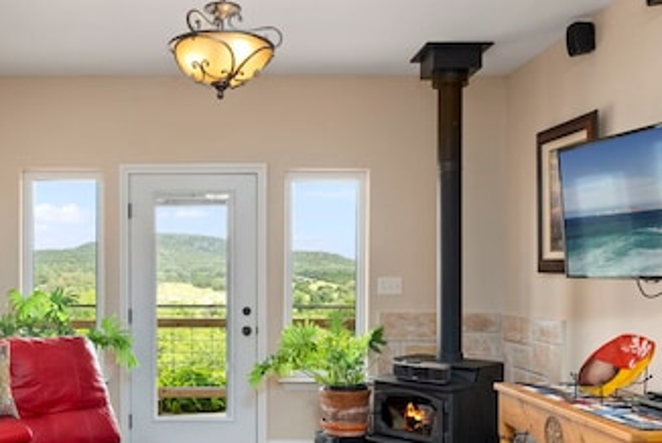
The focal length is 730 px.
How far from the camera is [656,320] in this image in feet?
11.7

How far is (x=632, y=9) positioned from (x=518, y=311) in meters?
1.97

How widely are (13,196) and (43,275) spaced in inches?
23.2

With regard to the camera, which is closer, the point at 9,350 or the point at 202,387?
the point at 9,350

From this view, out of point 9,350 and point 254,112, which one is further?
point 254,112

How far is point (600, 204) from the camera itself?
3548 mm

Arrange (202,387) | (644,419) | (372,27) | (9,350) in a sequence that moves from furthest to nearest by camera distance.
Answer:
(202,387)
(372,27)
(9,350)
(644,419)

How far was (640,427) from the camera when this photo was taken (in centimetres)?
277

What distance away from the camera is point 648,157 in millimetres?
3248

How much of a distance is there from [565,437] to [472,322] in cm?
206

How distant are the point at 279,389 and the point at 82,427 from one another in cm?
178

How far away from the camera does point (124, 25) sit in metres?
3.94

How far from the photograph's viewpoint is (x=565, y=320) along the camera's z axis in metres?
4.41

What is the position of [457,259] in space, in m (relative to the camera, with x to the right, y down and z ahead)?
(0.76, 0.24, 4.68)

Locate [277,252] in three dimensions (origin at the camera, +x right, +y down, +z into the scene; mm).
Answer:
(-385, 223, 5080)

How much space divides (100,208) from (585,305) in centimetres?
310

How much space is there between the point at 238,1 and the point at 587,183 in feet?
6.20

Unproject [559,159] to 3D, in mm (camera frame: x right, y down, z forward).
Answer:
(1070, -285, 3754)

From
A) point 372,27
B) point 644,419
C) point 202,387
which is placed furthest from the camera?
point 202,387

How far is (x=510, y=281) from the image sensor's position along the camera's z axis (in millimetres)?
5179

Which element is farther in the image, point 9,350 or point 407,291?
point 407,291

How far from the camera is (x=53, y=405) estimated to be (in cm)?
350

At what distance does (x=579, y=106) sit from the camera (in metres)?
4.40
